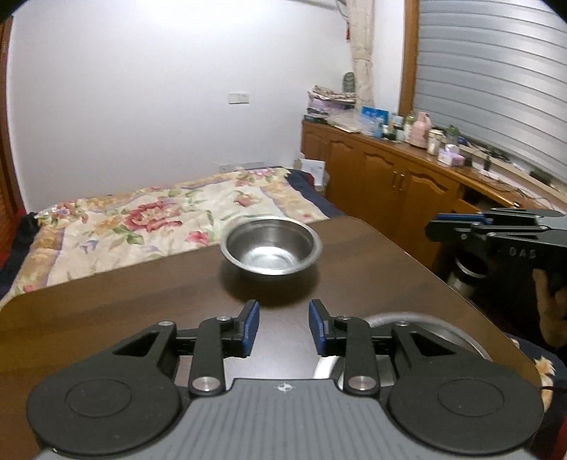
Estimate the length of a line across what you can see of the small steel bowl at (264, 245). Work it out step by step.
Real size ~ 12.9 cm
Opposite edges: (221, 239), (320, 252)
Size in pixels = sqrt((320 - 221)**2 + (252 - 239)**2) = 100 px
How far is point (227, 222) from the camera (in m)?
1.03
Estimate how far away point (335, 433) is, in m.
0.04
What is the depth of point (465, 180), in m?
1.03
